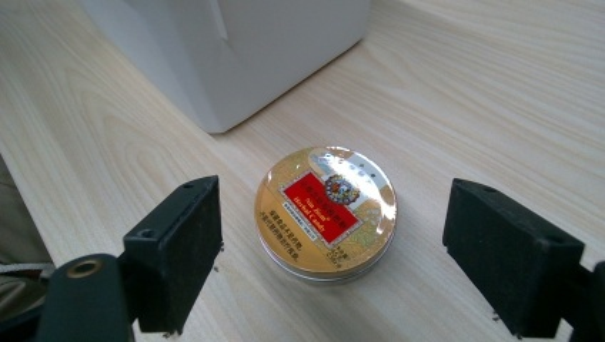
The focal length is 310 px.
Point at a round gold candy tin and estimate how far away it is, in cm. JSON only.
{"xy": [326, 204], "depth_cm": 15.3}
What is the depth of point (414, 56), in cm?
24.4
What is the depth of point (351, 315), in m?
0.146
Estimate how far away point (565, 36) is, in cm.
24.2
